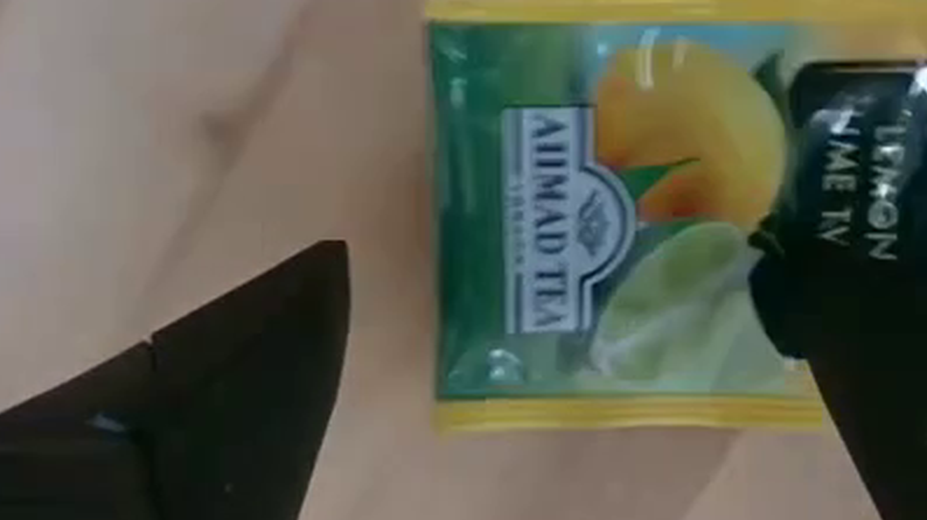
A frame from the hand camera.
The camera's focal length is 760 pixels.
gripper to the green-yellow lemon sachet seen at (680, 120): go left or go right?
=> Looks like right.
